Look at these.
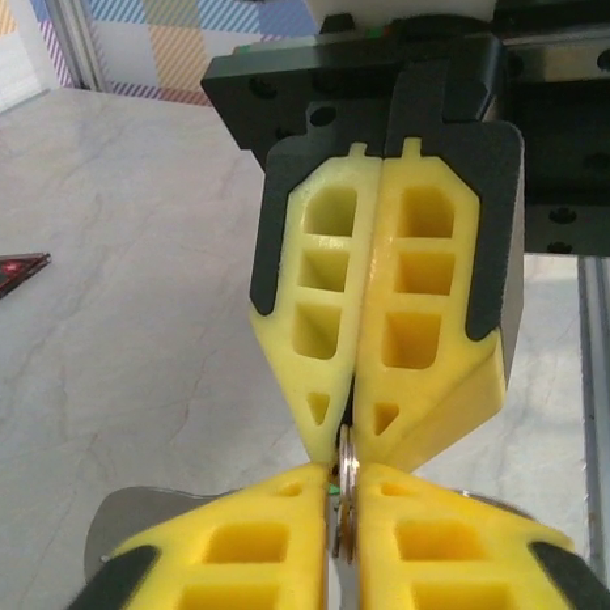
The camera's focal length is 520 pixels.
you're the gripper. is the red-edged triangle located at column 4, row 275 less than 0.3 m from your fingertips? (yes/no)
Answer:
no
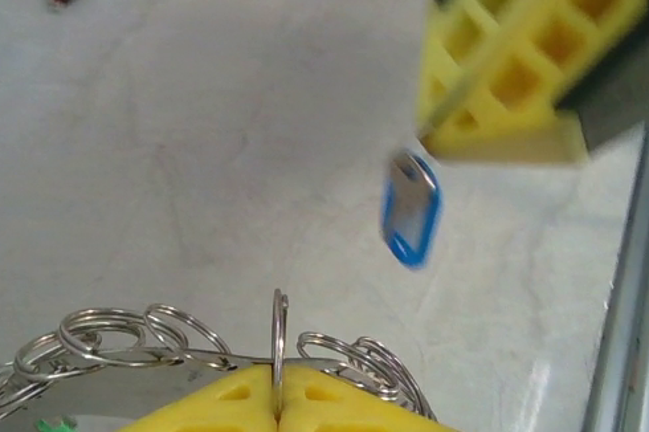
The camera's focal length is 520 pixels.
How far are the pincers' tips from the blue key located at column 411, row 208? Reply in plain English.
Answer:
The gap from the gripper tips to the blue key located at column 411, row 208 is around 0.085 m.
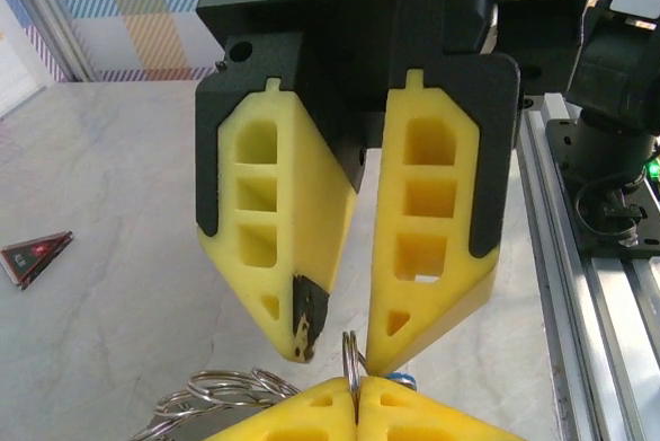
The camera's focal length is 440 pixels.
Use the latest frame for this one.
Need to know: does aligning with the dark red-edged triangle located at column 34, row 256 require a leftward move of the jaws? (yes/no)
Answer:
yes
